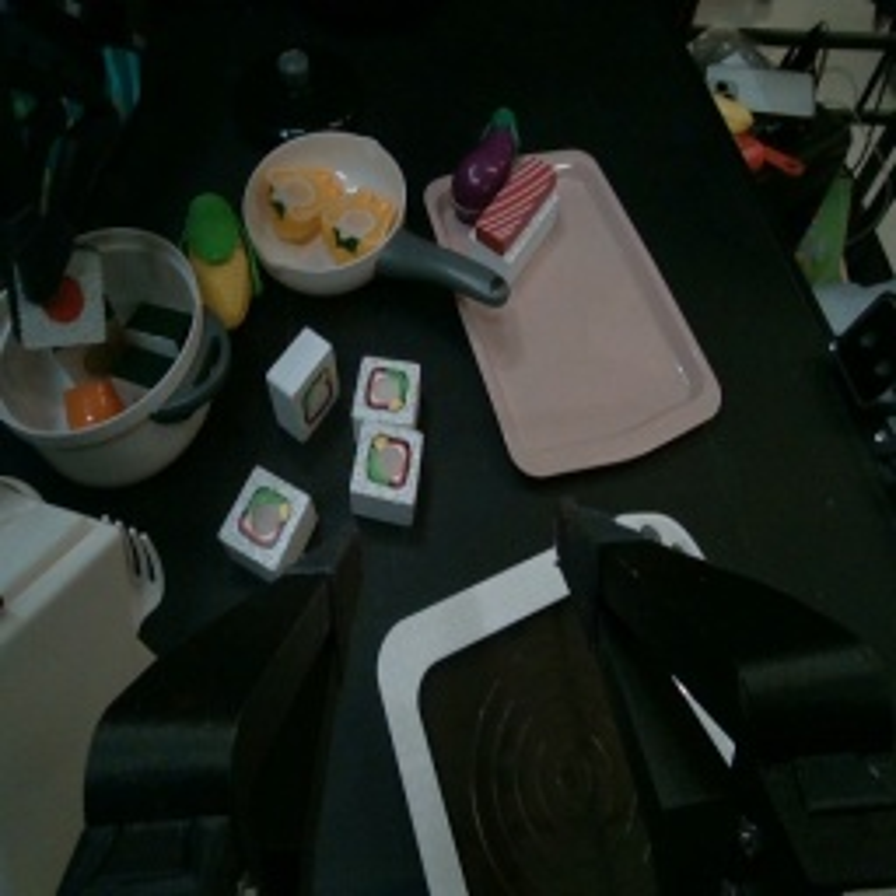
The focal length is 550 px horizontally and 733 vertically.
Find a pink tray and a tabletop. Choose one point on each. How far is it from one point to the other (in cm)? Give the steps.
Pink tray: pixel (603, 316), depth: about 42.4 cm
Tabletop: pixel (754, 439), depth: about 38.9 cm
Difference across the image: about 12.2 cm
Depth difference = 42.4 - 38.9 = 3.5 cm
Straight-line distance = sqrt(difference across the image^2 + depth difference^2) = sqrt(12.2^2 + 3.5^2) = 12.7 cm
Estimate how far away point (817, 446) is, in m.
0.39
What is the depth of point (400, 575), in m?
0.34
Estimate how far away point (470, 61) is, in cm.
54.9
